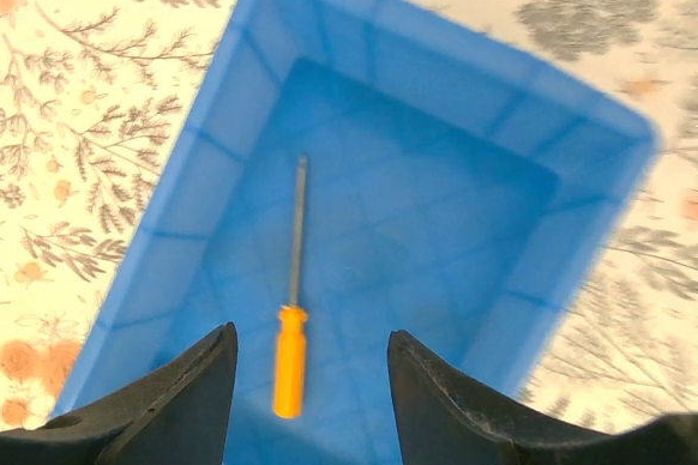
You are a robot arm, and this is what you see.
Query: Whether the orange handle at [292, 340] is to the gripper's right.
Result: no
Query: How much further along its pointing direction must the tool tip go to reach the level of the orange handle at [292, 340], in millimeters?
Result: 78
